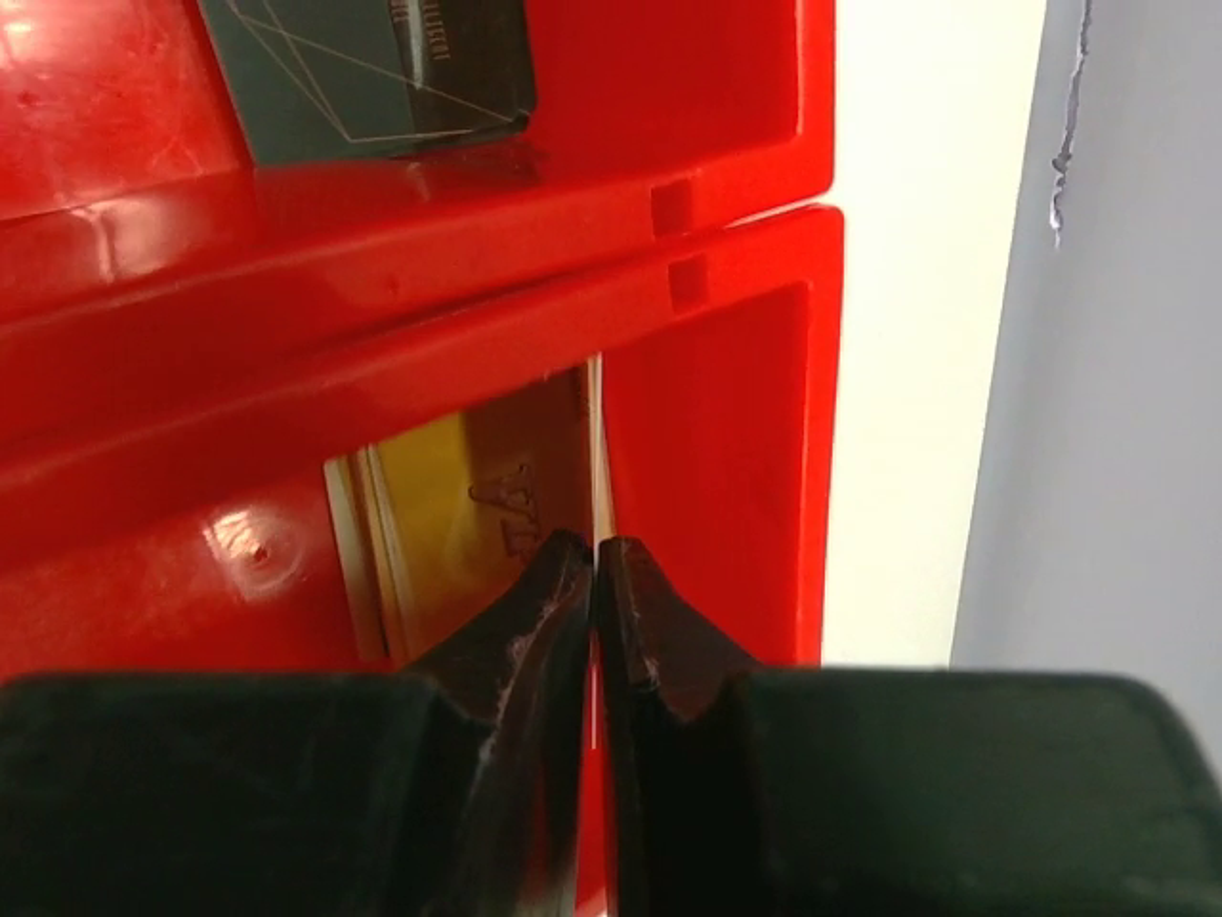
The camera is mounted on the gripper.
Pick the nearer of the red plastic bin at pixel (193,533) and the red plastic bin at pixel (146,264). The red plastic bin at pixel (146,264) is nearer.
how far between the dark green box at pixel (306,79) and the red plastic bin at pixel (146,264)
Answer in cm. Best guess: 7.1 cm.
